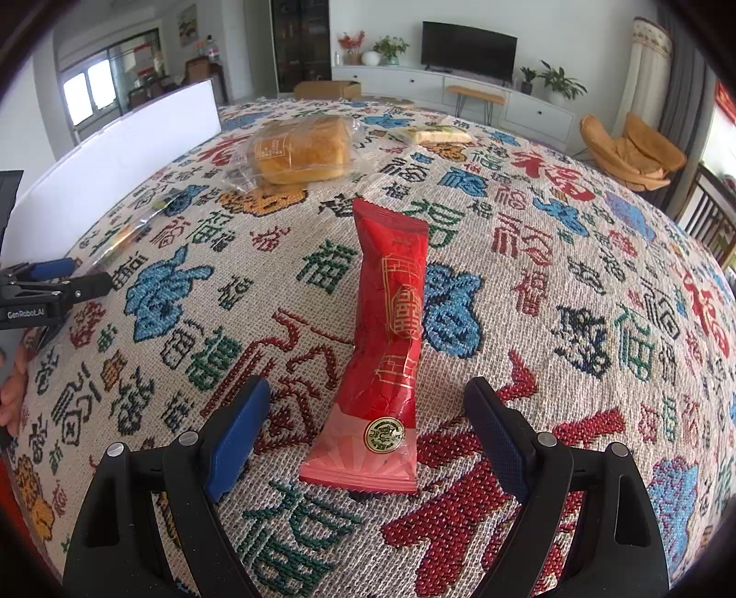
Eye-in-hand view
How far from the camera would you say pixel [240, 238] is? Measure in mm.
183 millimetres
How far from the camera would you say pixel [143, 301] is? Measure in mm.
149 millimetres
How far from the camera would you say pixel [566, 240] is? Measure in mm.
183 millimetres
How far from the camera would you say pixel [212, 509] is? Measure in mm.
45 millimetres
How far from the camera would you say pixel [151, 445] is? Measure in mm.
94 millimetres
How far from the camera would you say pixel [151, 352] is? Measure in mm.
126 millimetres
